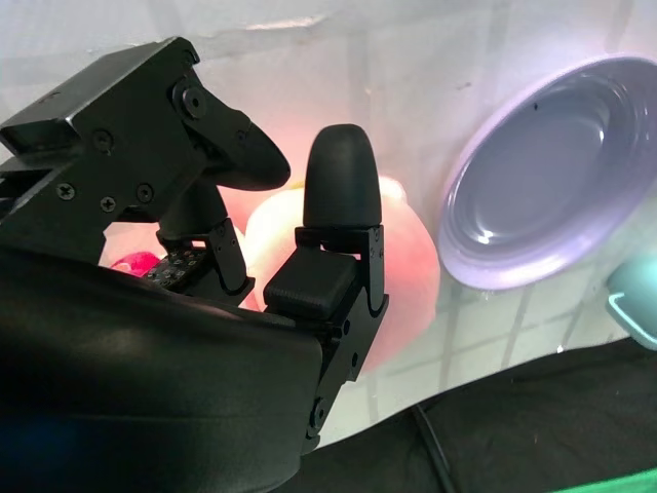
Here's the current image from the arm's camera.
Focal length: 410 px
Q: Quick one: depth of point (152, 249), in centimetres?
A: 25.7 centimetres, roughly.
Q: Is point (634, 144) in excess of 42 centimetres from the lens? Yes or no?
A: no
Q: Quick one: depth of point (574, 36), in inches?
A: I'd say 10.2 inches.
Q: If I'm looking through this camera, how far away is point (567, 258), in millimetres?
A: It's 352 millimetres away.
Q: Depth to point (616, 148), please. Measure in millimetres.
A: Estimated at 305 millimetres.
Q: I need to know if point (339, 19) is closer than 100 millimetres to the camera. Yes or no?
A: no
